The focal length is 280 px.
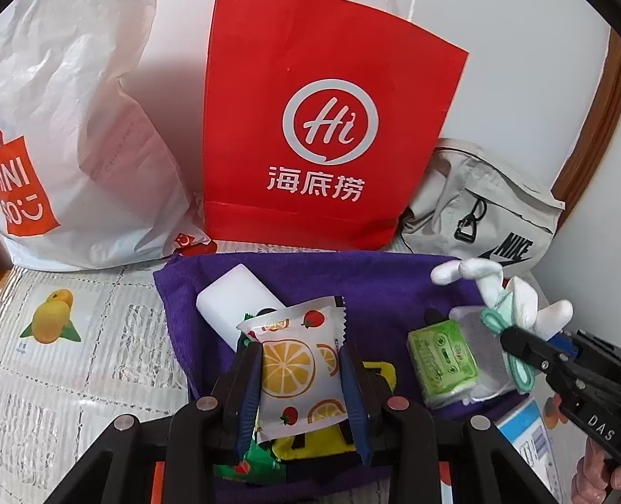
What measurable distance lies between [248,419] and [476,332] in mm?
262

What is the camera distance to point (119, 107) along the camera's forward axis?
6.12 inches

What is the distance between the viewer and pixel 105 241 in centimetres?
20.7

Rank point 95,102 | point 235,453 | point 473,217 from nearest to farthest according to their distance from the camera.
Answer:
point 235,453 → point 95,102 → point 473,217

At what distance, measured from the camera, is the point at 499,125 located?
371 millimetres

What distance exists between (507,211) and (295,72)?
0.32m

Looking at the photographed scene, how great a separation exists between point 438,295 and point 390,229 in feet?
0.34

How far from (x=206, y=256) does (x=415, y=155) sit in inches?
8.94

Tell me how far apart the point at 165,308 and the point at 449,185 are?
0.34 metres

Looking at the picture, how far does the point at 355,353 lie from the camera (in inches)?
4.25

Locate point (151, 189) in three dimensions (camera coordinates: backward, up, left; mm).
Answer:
(-223, 61, 145)

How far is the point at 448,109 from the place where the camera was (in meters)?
0.23

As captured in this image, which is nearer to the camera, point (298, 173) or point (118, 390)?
point (118, 390)

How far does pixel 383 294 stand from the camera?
30.7cm

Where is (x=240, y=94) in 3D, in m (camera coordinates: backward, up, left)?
(-0.206, 0.135, 0.057)

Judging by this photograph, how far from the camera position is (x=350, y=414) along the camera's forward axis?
0.285 feet

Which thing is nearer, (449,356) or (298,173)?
(449,356)

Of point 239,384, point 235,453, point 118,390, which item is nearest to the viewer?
point 235,453

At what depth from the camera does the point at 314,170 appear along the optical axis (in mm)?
265

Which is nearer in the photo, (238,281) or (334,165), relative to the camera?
(238,281)

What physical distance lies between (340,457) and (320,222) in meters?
0.23

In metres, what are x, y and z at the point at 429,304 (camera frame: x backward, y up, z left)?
(-0.309, -0.060, -0.142)

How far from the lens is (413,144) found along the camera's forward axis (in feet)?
0.83
